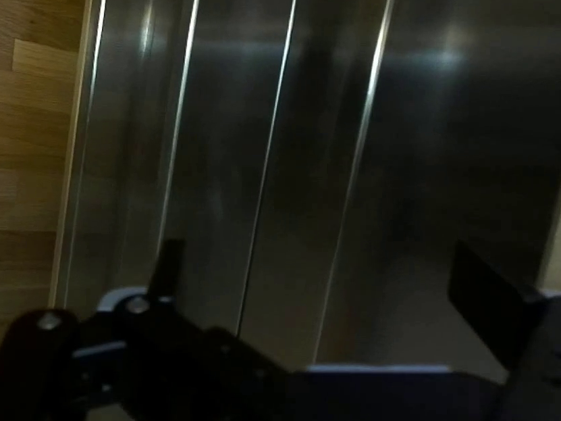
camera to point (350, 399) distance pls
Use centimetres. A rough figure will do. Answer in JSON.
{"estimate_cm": 9}
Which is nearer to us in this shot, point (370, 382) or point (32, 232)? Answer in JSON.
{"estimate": "point (370, 382)"}
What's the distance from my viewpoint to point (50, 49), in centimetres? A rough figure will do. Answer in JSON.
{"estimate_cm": 84}
